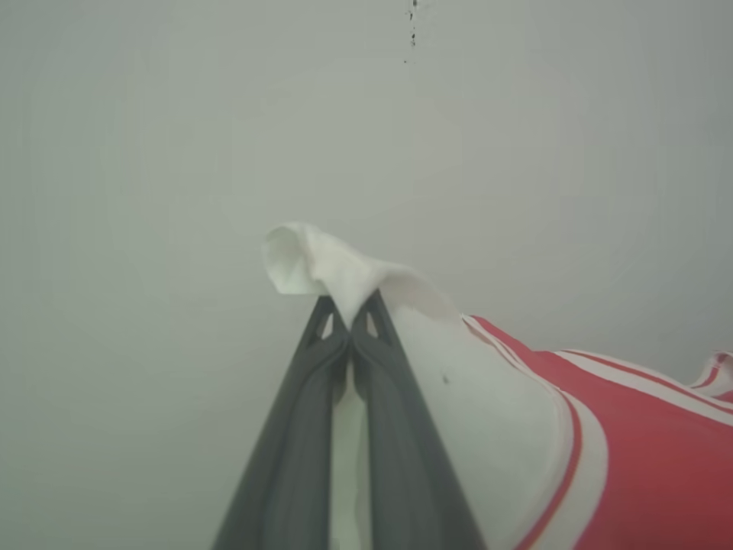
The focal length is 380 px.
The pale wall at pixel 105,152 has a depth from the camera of 0.380 m.
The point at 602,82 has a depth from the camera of 0.453 m.
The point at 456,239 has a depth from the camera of 0.478 m.
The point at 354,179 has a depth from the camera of 0.440 m.
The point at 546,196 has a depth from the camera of 0.486 m.
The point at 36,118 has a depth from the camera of 0.354 m.
